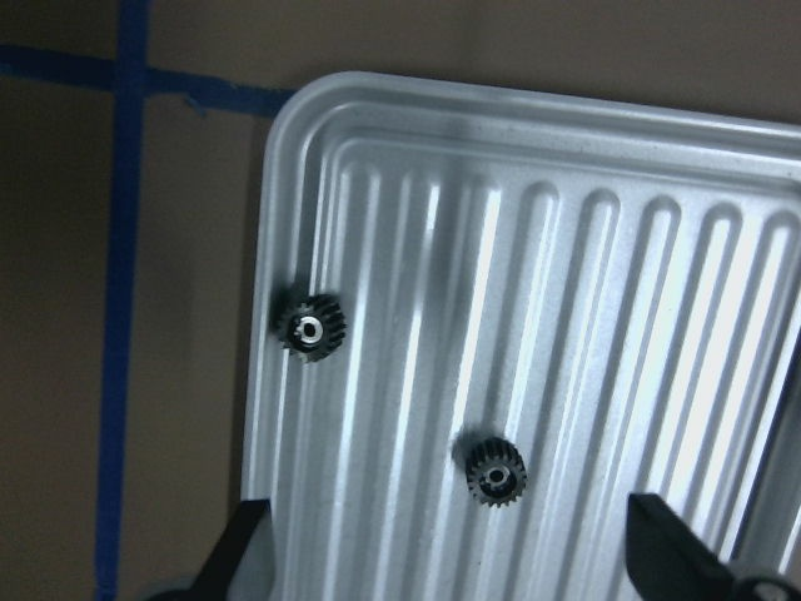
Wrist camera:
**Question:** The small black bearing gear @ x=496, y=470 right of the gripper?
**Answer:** yep

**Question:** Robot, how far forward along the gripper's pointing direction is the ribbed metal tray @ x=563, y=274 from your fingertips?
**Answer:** Close to 4.7cm.

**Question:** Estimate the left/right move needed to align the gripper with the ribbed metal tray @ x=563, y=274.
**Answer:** It's 4.3cm right.

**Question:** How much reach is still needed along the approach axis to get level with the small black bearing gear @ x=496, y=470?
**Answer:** That'd be 5.1cm.

